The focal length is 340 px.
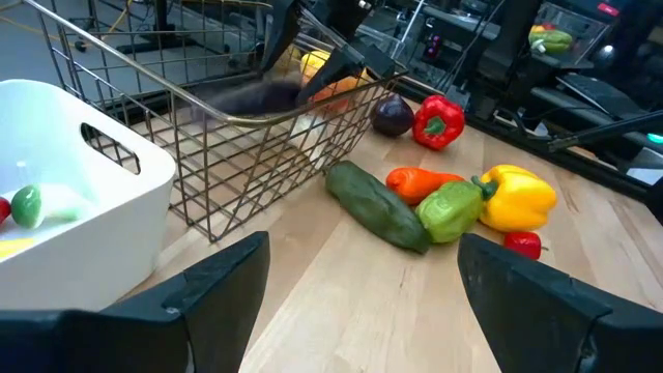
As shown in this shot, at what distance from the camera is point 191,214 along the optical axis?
10.89 inches

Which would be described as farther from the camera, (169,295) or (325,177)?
(325,177)

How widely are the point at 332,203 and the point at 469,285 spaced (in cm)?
25.2

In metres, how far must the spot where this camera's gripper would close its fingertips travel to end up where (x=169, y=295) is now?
0.06

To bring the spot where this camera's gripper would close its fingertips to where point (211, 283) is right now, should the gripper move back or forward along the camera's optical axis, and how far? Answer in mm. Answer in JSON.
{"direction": "back", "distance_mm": 41}

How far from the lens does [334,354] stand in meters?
0.22

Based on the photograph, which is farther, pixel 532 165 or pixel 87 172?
pixel 532 165

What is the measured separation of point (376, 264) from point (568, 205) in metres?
0.40

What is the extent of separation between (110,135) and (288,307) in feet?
0.53

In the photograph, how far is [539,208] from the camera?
364mm

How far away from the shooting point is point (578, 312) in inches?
2.39

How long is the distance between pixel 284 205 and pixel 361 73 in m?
0.17

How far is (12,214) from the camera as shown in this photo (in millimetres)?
208

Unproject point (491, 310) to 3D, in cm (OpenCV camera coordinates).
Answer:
(4.1, 3.2, 8.7)

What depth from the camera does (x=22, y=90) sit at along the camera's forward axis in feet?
0.70

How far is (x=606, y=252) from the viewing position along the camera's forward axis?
43.6 centimetres

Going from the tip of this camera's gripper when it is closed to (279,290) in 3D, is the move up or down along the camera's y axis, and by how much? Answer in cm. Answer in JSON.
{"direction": "down", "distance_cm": 5.5}

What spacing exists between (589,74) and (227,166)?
1.24 metres

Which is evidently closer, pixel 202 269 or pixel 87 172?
pixel 202 269

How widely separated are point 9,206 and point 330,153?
0.946 feet

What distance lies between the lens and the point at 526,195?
1.184 feet

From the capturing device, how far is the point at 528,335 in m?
0.07

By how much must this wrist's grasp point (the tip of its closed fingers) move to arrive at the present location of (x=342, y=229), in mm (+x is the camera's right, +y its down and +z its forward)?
(-3, 19, 210)

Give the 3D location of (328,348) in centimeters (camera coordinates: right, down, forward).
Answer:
(-0.4, 10.5, 22.0)

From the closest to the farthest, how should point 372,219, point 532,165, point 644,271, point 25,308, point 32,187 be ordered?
point 25,308 < point 32,187 < point 372,219 < point 644,271 < point 532,165

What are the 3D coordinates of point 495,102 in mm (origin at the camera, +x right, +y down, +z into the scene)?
(326, -177, 674)

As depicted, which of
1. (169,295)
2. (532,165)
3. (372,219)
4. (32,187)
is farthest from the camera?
(532,165)
